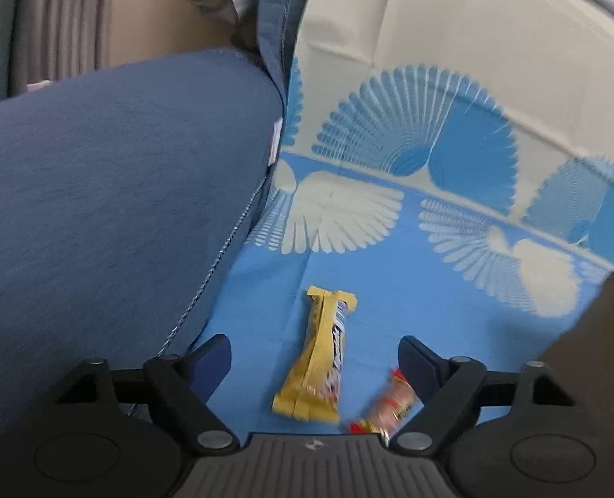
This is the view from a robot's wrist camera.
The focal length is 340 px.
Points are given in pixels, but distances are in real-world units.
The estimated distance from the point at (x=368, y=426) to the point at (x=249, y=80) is 326 millimeters.
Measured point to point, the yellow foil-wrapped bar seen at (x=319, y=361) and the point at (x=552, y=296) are 330 millimeters apart.
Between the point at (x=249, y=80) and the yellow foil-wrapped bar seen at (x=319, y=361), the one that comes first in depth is the yellow foil-wrapped bar seen at (x=319, y=361).
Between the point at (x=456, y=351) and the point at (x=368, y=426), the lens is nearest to the point at (x=368, y=426).
